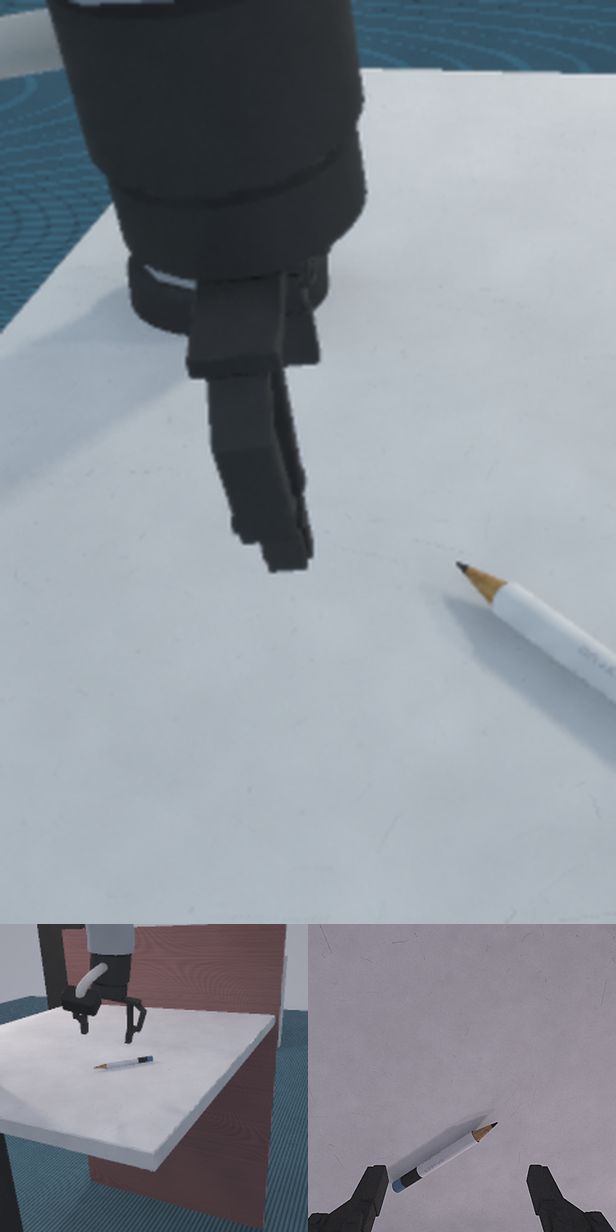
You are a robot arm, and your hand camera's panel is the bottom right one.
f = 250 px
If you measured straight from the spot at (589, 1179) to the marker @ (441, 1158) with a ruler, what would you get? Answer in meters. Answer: 0.225 meters
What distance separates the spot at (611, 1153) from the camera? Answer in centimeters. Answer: 30.7 centimeters
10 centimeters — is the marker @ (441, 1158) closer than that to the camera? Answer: No
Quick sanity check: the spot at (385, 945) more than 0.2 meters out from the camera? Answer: No
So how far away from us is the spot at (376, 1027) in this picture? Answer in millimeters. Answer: 164 millimeters
